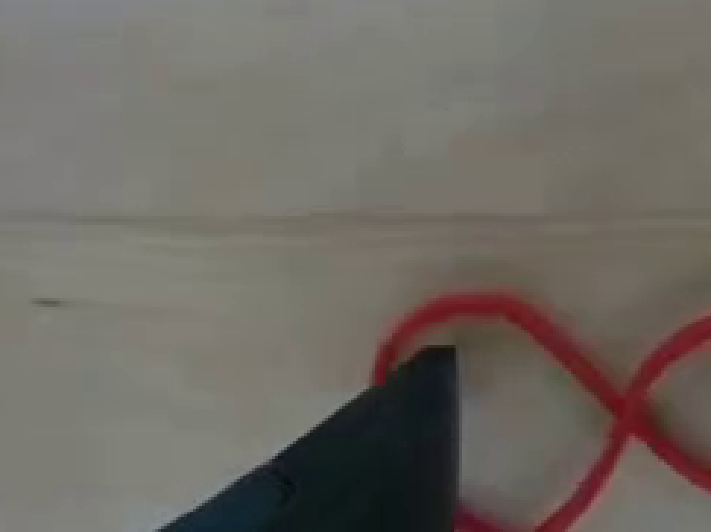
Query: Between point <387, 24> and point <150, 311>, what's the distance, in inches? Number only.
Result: 1.8
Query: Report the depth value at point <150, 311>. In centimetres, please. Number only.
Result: 12.1
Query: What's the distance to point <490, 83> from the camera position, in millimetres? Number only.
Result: 102
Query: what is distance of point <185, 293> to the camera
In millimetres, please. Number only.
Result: 119
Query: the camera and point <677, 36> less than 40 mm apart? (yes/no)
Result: no
